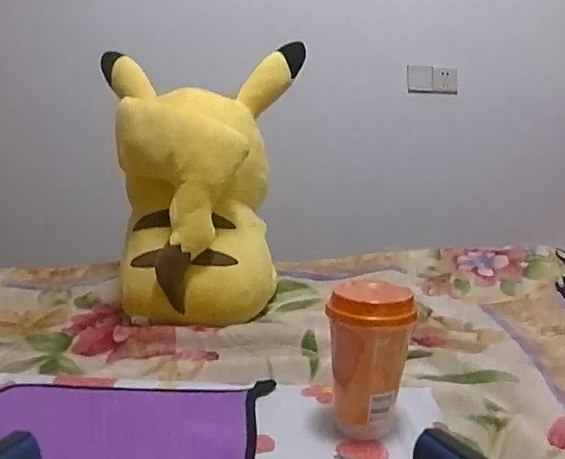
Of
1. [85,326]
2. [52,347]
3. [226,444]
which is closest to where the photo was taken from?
[226,444]

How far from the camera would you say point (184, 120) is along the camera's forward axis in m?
0.78

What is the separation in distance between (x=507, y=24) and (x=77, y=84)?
4.783ft

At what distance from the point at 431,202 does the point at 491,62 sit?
20.83 inches

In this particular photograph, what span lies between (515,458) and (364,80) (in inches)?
58.40

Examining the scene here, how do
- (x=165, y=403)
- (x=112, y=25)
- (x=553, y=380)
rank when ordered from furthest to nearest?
1. (x=112, y=25)
2. (x=553, y=380)
3. (x=165, y=403)

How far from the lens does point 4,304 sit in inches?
36.44

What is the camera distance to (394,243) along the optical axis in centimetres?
188.6

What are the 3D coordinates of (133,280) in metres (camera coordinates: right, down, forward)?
(-0.218, 0.073, 0.810)

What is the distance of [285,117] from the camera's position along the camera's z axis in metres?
1.80

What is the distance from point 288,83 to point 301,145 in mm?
882

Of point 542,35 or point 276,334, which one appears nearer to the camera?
point 276,334

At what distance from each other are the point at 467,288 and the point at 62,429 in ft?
2.44

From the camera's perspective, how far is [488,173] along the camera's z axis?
183.9 centimetres

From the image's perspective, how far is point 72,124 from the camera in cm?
178.6

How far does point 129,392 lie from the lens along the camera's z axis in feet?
1.87

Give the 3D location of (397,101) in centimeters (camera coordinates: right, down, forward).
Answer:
(37.8, -42.4, 179.5)

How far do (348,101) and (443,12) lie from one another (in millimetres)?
453

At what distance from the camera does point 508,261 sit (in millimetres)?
1067

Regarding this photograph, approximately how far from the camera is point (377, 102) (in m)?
1.80

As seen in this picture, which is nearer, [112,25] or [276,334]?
[276,334]

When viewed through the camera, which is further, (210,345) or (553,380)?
(210,345)

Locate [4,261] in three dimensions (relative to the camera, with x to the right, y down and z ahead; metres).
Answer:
(-1.002, 0.098, 1.867)
